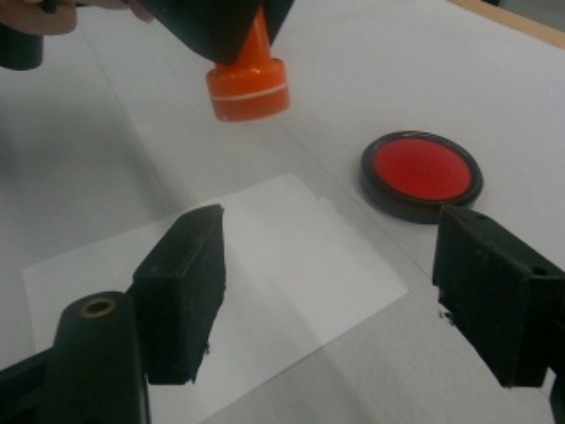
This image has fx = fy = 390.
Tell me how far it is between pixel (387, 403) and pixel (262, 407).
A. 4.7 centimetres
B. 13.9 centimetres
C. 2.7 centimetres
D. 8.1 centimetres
A. 4.7 centimetres
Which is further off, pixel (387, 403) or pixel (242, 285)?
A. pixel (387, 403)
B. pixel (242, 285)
B. pixel (242, 285)
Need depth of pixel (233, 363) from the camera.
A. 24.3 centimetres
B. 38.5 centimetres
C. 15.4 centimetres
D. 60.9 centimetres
C. 15.4 centimetres
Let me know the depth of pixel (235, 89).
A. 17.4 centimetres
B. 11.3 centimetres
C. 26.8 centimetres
B. 11.3 centimetres
